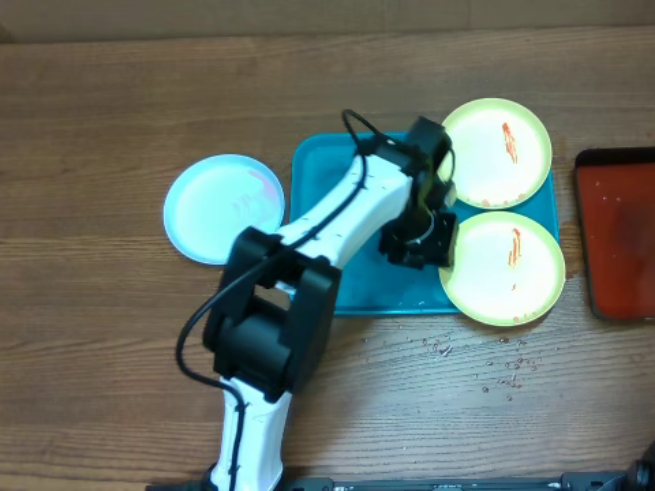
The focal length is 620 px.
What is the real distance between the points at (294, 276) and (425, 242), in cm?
29.8
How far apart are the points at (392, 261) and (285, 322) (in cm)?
35.4
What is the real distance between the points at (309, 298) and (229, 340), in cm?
8.4
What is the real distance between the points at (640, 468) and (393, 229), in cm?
39.7
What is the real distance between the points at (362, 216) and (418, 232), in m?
0.217
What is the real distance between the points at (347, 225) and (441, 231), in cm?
27.7
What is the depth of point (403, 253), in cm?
81.7
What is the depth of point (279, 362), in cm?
51.5
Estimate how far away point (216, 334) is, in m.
0.531
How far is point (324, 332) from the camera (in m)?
0.534
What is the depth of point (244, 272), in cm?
51.0
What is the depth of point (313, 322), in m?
0.500
